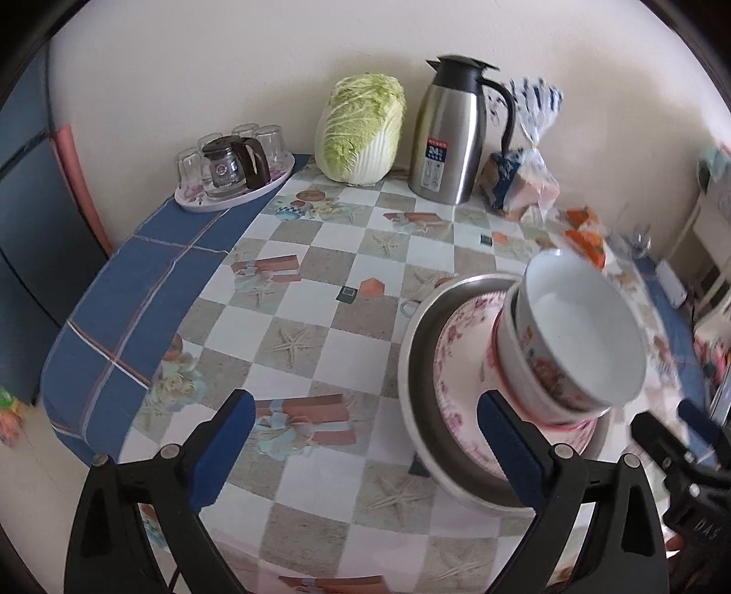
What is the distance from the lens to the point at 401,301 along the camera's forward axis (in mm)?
323

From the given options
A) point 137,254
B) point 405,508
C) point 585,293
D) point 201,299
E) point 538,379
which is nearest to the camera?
point 538,379

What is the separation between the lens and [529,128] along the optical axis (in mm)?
327

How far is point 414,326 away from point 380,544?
0.186 meters

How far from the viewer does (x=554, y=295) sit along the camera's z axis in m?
0.165

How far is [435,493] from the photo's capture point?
0.649 ft

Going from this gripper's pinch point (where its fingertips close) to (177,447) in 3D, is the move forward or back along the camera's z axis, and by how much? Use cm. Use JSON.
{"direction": "back", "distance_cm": 6.5}

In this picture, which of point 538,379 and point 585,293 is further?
point 585,293

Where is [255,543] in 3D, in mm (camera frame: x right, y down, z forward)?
(-91, 191, 161)

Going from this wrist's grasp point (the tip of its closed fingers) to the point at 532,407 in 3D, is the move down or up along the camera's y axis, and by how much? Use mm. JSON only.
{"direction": "down", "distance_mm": 22}

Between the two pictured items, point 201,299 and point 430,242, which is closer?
point 201,299

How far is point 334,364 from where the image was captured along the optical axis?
27.1cm

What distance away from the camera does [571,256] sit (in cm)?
15.9

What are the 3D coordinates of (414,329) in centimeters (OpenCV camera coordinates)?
(4.0, 1.3, 22.3)

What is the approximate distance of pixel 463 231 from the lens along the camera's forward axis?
0.412 metres

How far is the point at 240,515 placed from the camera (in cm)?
17.5

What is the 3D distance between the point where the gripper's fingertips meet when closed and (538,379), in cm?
9.7

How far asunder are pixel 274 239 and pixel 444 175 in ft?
0.979

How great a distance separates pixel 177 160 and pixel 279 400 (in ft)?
1.719

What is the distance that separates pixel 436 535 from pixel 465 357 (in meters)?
0.161

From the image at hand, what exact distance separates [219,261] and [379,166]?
0.302 m

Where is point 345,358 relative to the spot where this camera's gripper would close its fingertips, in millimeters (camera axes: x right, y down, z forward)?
(-19, 9, 146)

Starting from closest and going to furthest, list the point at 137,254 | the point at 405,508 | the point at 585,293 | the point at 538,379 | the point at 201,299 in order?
the point at 538,379 → the point at 585,293 → the point at 405,508 → the point at 201,299 → the point at 137,254

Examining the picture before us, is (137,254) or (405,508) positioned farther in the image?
(137,254)

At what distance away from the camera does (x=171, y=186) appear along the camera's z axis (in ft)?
2.229

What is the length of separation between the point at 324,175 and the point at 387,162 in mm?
140

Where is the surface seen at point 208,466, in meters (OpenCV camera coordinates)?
(-0.047, 0.046, 0.066)
